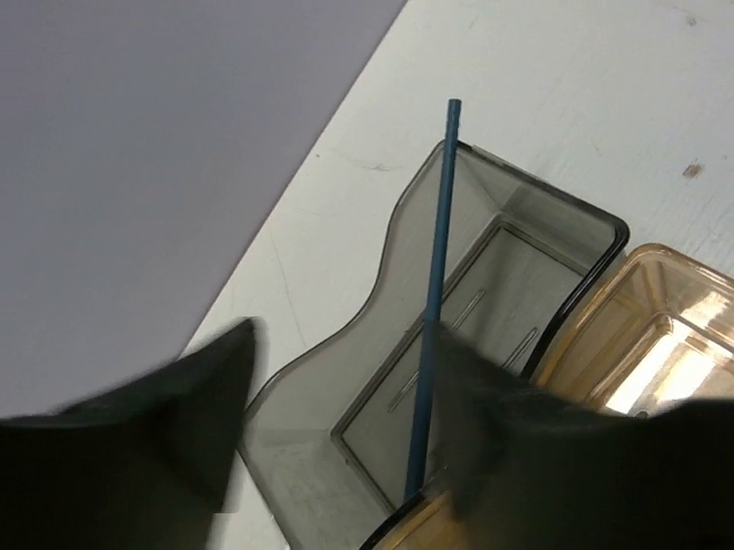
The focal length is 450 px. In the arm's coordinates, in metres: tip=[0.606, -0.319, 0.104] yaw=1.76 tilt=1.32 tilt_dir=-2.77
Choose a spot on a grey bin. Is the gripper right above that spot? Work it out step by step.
Grey bin: at (325, 449)
Where the gripper would land: (451, 369)
Offset right in the image ≈ -0.060 m
Offset up in the image ≈ -0.035 m
Image right, in the arm's axes = (cos(yaw), sin(yaw)) = (cos(1.76), sin(1.76)) = (-0.188, 0.982)
Image up, in the arm's axes = (-sin(yaw), cos(yaw)) = (-0.982, -0.188)
Move = offset right * image right + offset up * image up = -0.060 * (-0.188, 0.982) + (-0.035) * (-0.982, -0.188) = (0.046, -0.052) m
New position = tip + move = (0.606, -0.319) + (0.046, -0.052) = (0.652, -0.371) m
Distance to move = sqrt(0.046^2 + (-0.052)^2) = 0.069 m
Lined up (within 0.02 m)? 0.069 >= 0.02, so no
